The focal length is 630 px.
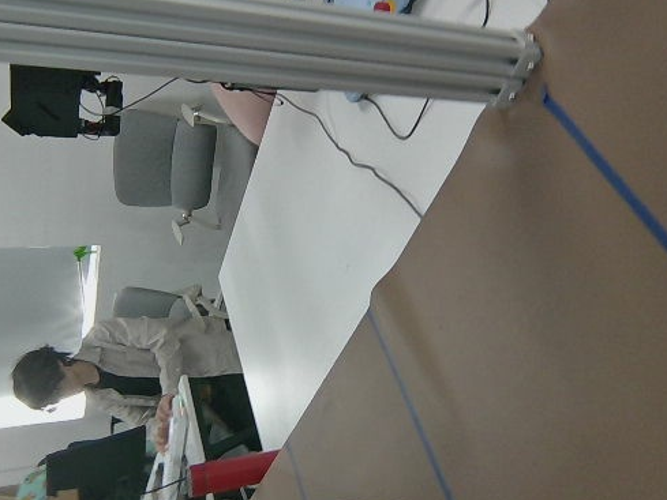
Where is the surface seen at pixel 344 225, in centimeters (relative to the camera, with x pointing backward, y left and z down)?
(-117.0, -2.0, -4.6)

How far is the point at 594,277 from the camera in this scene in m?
0.55

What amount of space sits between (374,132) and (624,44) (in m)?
0.58

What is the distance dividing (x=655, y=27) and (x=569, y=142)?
11.5cm

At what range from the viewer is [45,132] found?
121.7 centimetres

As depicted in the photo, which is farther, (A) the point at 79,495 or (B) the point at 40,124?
(A) the point at 79,495

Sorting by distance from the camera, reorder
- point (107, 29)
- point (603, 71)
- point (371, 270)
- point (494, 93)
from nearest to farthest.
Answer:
point (107, 29) → point (603, 71) → point (494, 93) → point (371, 270)

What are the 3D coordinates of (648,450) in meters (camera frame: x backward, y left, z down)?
(-0.510, -0.250, 0.159)

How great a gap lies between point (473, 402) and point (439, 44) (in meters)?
0.38

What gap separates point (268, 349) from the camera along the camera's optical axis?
1.53 meters

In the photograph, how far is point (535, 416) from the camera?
2.022 ft

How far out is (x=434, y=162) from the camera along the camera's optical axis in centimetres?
92.1

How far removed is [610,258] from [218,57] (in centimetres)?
35.7

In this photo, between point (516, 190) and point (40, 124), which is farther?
point (40, 124)

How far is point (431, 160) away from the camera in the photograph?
0.92m

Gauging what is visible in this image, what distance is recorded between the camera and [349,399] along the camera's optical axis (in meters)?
0.95

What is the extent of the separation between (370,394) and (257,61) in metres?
0.55

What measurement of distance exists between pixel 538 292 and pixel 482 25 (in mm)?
389

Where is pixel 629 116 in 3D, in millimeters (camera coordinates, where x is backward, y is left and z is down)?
(-512, -237, -107)

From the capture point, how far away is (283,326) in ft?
4.72

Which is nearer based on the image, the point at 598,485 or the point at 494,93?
the point at 598,485

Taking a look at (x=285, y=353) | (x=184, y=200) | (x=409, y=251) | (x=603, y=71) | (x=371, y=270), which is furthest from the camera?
(x=184, y=200)

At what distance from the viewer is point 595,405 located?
0.55 m
